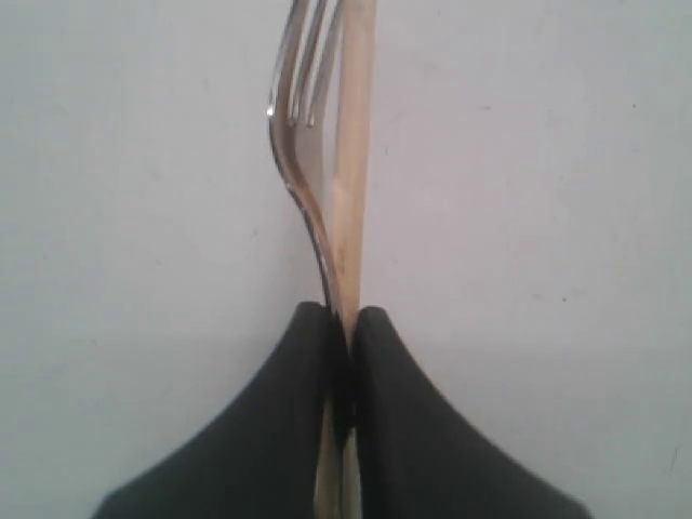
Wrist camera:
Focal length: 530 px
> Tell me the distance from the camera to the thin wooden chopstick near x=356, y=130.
Around 154 millimetres.
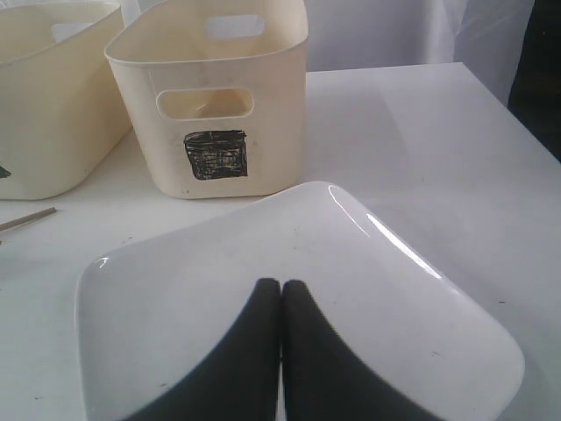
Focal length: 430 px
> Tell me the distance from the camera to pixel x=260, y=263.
Around 348 millimetres.
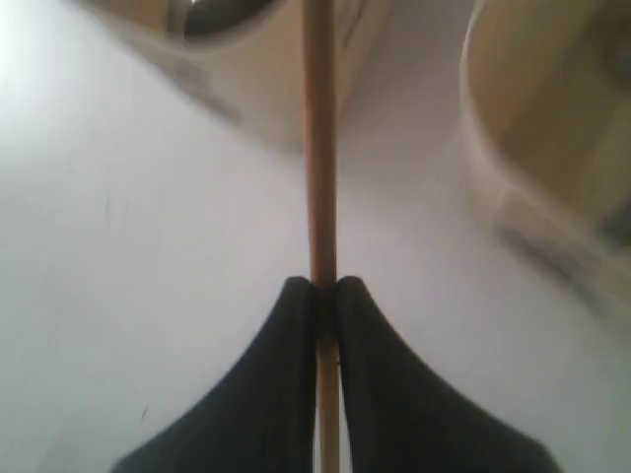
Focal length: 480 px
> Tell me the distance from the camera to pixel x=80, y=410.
Around 341 millimetres.
